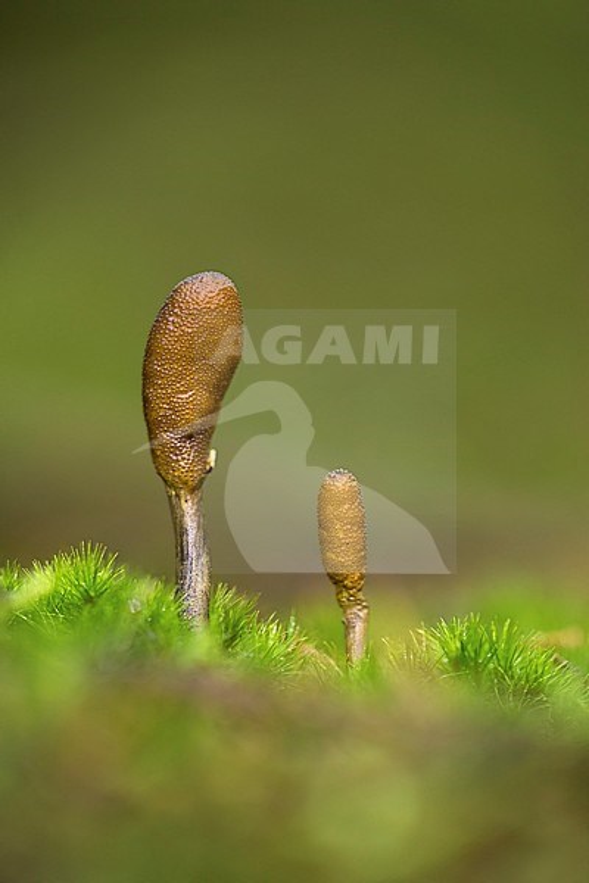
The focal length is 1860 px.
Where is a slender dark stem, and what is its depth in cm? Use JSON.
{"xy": [190, 555], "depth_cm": 18.6}
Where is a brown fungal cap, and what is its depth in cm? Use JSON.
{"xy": [190, 374], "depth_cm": 17.6}
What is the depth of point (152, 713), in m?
0.128
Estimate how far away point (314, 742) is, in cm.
12.5
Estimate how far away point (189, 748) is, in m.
0.126
